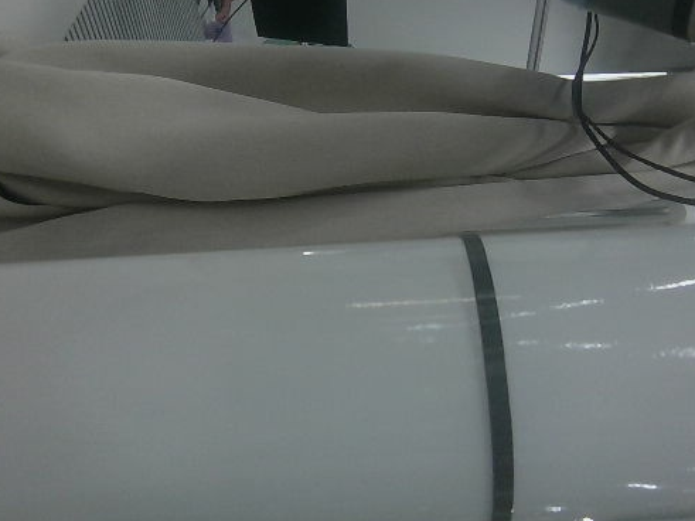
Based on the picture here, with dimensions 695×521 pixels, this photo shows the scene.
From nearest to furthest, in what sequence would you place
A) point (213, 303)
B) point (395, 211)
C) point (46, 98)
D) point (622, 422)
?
1. point (622, 422)
2. point (213, 303)
3. point (46, 98)
4. point (395, 211)

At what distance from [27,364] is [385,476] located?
0.133 m

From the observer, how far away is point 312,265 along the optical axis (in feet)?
0.858

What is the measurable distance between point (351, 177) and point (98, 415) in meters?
0.419

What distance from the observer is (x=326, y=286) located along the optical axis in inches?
9.81

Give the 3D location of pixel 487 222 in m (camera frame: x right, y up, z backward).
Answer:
(0.135, 0.036, -0.624)

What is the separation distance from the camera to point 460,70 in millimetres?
666

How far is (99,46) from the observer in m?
0.641

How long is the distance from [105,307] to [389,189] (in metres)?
0.431

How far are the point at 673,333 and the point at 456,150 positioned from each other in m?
0.428

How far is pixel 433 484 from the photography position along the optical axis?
0.234 meters

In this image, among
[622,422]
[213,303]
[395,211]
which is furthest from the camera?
[395,211]

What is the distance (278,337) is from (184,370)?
0.034 meters

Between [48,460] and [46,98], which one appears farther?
[46,98]

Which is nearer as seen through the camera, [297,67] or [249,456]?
[249,456]

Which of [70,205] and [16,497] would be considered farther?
[70,205]

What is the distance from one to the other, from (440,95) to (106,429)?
0.519m

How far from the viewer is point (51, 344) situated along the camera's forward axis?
24.1 cm

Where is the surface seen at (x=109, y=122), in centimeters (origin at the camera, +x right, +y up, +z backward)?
(-20.6, 12.0, -57.1)

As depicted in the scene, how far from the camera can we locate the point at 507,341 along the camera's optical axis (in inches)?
9.03

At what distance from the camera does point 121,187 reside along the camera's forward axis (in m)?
0.599

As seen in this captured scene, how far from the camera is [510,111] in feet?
2.204

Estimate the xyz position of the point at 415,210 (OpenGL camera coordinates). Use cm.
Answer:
(6.6, 4.9, -63.1)
